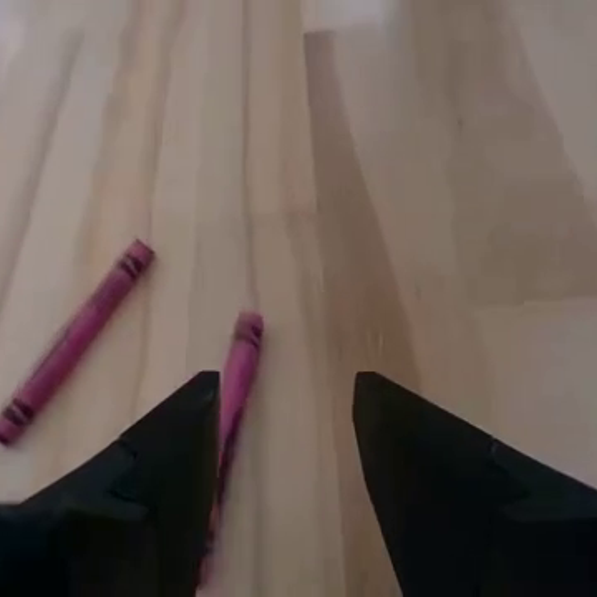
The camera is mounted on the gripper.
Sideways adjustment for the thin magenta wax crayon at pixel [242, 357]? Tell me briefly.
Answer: Approximately 1.2 cm left.
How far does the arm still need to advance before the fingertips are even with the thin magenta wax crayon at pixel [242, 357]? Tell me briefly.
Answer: The thin magenta wax crayon at pixel [242, 357]: 5.5 cm.
